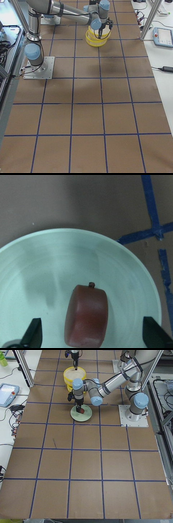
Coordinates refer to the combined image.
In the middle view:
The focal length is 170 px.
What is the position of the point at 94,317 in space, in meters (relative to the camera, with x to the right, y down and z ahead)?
(0.007, 0.049, 0.147)

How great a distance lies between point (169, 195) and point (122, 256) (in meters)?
0.086

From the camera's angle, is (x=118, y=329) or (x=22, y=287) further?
(x=118, y=329)

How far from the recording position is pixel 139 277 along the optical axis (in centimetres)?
17.4

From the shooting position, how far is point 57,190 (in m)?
0.168

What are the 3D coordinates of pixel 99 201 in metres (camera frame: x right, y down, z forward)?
(0.013, -0.063, 0.175)

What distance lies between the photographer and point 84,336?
14.6 centimetres

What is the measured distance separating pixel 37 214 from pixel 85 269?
7.5 centimetres

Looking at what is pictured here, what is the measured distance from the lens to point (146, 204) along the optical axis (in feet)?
0.596

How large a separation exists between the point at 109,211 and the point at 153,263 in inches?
3.06

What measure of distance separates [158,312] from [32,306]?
5.23 inches

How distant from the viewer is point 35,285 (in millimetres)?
177

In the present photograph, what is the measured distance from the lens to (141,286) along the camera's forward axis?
178 millimetres

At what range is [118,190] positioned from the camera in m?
0.175

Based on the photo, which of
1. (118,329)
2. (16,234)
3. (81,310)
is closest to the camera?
(81,310)

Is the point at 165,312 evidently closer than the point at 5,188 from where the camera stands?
No

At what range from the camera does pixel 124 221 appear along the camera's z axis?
183mm
